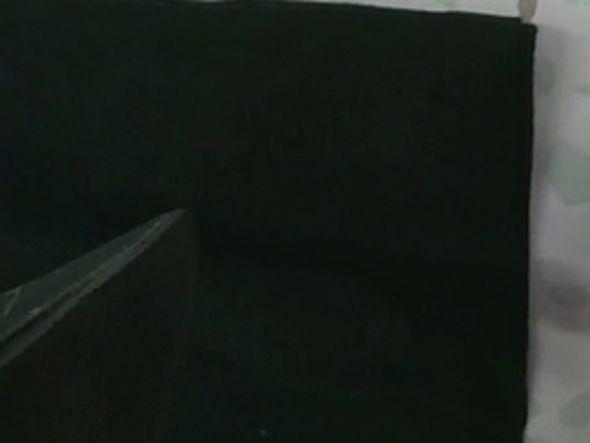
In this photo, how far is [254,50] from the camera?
0.774 ft

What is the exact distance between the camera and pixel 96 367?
117 mm

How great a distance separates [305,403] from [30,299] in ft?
0.52

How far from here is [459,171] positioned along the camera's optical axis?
22.9cm

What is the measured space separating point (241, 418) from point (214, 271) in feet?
0.15

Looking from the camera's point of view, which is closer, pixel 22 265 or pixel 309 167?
pixel 309 167

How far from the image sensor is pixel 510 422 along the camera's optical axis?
0.795 ft

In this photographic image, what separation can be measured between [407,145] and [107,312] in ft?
0.42

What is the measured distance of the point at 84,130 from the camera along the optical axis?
0.834ft

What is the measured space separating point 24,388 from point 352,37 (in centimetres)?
15.3

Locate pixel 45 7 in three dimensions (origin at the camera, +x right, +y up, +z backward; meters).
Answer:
(-0.070, 0.061, -0.248)

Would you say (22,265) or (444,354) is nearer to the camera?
(444,354)

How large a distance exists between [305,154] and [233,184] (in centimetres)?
2.3

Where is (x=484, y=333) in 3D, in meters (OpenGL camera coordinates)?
(0.054, -0.032, -0.238)

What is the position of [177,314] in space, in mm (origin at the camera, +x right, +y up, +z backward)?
(-19, -15, -149)

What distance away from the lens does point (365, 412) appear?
25.3 centimetres

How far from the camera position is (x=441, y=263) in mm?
236

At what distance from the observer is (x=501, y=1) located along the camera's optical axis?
0.22m

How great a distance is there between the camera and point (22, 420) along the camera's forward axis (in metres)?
0.10

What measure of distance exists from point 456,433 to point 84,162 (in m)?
0.13
